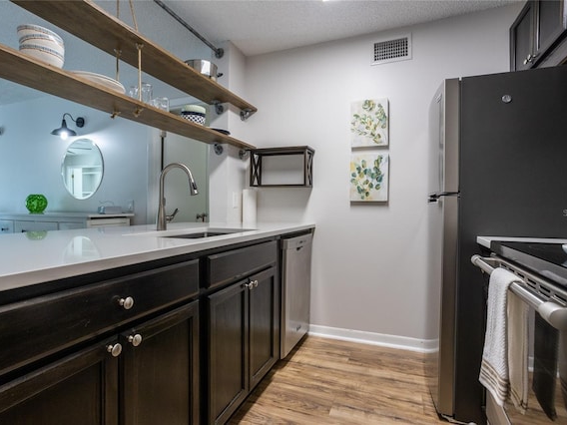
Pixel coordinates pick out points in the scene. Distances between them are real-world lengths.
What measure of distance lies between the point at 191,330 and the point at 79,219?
2.90 m

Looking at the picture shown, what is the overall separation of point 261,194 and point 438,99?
159 cm

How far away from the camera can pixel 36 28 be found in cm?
115

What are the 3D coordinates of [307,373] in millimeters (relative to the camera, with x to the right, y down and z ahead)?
(156, 1024, 1911)

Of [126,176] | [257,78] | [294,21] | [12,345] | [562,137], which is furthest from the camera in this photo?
[126,176]

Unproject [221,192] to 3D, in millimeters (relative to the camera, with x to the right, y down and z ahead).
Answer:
(-524, -171, 2526)

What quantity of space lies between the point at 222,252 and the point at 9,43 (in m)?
3.03

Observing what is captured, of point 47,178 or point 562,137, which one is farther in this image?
point 47,178

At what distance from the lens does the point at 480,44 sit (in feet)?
6.92

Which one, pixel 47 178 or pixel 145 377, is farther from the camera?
pixel 47 178

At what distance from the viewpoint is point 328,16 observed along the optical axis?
7.06ft

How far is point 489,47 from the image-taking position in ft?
6.86

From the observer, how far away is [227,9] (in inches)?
81.2

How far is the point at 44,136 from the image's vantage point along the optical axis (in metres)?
4.12

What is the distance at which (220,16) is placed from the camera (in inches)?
84.1

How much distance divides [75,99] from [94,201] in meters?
2.71

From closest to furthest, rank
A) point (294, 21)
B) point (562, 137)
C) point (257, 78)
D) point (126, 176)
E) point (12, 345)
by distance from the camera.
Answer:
point (12, 345), point (562, 137), point (294, 21), point (257, 78), point (126, 176)

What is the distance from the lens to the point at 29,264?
2.19 feet

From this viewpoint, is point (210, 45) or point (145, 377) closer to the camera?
point (145, 377)

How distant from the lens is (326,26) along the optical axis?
2.27m

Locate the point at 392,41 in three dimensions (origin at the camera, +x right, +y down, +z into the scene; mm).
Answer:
(839, -1313, 2314)

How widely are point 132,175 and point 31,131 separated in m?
2.06

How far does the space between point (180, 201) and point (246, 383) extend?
214 centimetres
